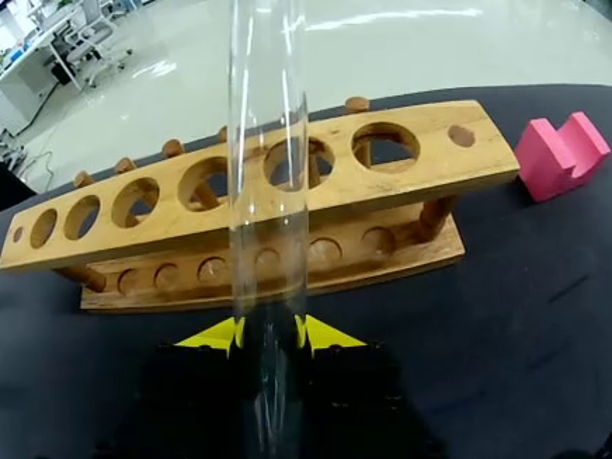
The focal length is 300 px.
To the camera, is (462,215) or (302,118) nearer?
(302,118)

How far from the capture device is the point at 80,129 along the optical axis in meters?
1.68

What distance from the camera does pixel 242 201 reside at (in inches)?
3.01

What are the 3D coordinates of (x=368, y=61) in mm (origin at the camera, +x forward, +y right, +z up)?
(1557, 398, 1005)

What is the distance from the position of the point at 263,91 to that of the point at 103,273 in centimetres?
16.3

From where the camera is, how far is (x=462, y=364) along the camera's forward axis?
0.12 meters

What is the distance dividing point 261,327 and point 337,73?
5.642ft

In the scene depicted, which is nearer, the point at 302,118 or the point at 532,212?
the point at 302,118

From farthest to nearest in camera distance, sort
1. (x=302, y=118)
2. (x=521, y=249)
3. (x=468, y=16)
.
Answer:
1. (x=468, y=16)
2. (x=521, y=249)
3. (x=302, y=118)

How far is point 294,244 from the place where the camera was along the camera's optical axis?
0.259 feet

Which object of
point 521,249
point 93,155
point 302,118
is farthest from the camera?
point 93,155

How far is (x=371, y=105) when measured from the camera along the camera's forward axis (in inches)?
8.35

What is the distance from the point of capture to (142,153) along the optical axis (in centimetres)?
141.3

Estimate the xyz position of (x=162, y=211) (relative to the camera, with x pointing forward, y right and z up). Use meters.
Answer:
(0.090, -0.047, 0.006)

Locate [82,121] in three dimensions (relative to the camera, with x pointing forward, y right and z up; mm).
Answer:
(1742, -1761, 842)

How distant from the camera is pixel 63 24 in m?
1.72

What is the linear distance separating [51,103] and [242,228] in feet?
12.28

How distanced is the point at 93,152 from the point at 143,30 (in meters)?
2.14

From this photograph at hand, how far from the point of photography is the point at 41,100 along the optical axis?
220.5 centimetres

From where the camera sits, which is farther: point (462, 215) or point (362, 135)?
point (462, 215)

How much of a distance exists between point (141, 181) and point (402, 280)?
0.435 ft

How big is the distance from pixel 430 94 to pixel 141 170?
8.71 inches

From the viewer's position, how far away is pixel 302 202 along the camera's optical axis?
0.255ft
